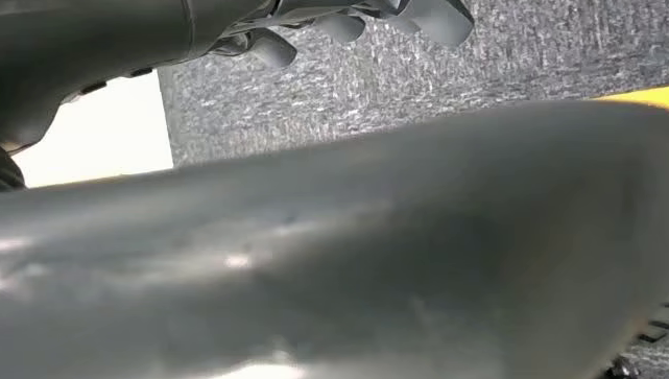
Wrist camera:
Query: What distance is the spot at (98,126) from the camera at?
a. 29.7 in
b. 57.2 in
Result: a.
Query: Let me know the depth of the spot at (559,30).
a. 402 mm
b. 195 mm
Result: a.
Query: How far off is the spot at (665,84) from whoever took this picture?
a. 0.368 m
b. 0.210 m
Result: a.
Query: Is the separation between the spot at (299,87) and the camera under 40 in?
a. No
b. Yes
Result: b.
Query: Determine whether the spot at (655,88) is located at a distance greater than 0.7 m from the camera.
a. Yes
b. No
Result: b.
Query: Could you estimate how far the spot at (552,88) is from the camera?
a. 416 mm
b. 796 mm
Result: a.
